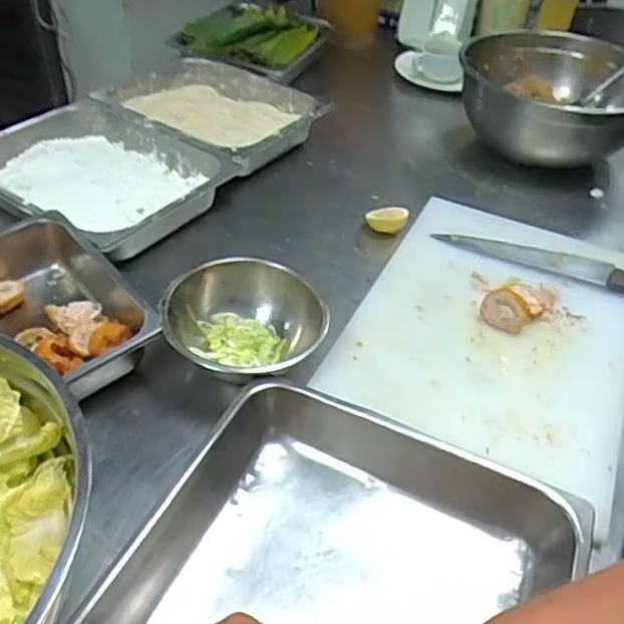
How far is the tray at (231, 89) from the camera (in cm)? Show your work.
Edges: (90, 94), (330, 109)
Actual size ~ 40.4 cm
Size in pixels = sqrt((330 - 90)**2 + (109 - 94)**2) = 240 px
Focal length ~ 630 px
Distance = focal length * actual size / size in pixels = 630 * 40.4 / 240 = 106.0 cm
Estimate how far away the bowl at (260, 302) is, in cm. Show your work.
Edges: (160, 316), (329, 316)
Actual size ~ 18.2 cm
Size in pixels = 329 - 160 = 169 px
Distance = focal length * actual size / size in pixels = 630 * 18.2 / 169 = 67.8 cm
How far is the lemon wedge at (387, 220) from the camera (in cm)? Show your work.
Edges: (364, 218), (408, 218)
Actual size ~ 6.1 cm
Size in pixels = 408 - 364 = 44 px
Distance = focal length * actual size / size in pixels = 630 * 6.1 / 44 = 87.3 cm
